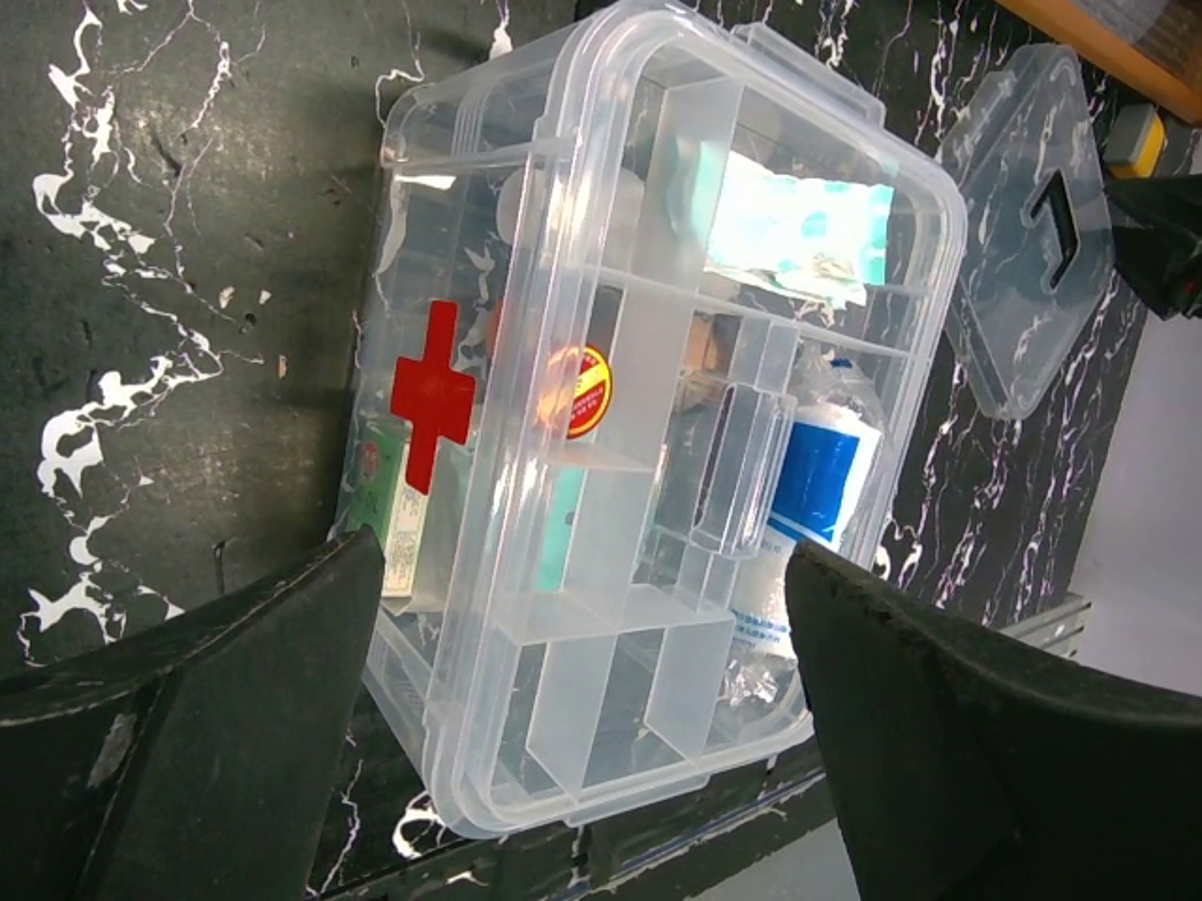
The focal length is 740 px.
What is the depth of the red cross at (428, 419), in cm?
22.1
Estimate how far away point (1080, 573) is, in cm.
79.0
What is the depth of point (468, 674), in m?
0.181
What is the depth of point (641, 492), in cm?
20.0
